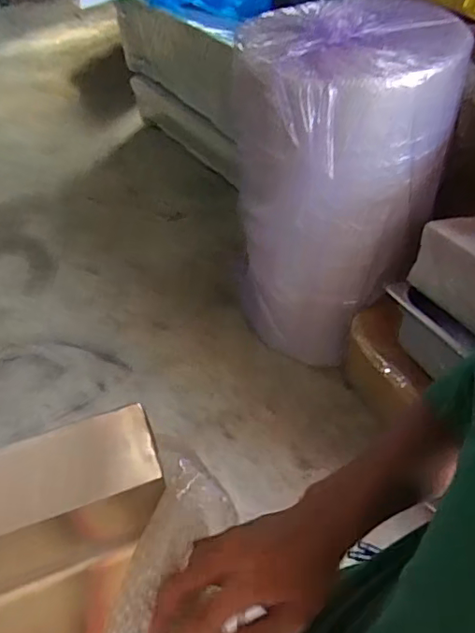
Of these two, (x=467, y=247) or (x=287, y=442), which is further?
(x=287, y=442)

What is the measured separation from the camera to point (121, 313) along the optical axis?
2033 millimetres

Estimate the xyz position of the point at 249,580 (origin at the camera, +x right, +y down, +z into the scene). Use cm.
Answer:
(0.8, 19.0, 38.7)

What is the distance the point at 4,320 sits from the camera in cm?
209.1

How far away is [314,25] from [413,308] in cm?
71.5

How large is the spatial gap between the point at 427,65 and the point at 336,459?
1.163 m

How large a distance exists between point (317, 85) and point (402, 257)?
0.622 metres

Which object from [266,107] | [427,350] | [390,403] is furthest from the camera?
[390,403]

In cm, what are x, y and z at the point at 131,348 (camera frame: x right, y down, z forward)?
(-37.5, 11.3, 190.4)

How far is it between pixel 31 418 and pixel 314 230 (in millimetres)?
1080

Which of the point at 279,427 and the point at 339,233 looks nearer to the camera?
the point at 339,233

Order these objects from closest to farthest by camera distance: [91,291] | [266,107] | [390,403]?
[266,107] < [390,403] < [91,291]

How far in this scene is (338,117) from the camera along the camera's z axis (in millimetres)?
1186

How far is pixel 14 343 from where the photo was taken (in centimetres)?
201.5

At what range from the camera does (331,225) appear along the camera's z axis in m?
1.417

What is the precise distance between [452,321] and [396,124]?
0.463 metres

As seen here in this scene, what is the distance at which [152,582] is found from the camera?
0.368 metres

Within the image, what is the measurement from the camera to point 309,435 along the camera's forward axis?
1.730m

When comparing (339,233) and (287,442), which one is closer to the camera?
(339,233)

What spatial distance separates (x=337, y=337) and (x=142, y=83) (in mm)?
1756

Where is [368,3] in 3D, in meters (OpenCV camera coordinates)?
(0.333, -0.794, 1.376)

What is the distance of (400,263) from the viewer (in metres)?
1.601

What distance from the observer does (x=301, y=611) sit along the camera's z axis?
390 millimetres
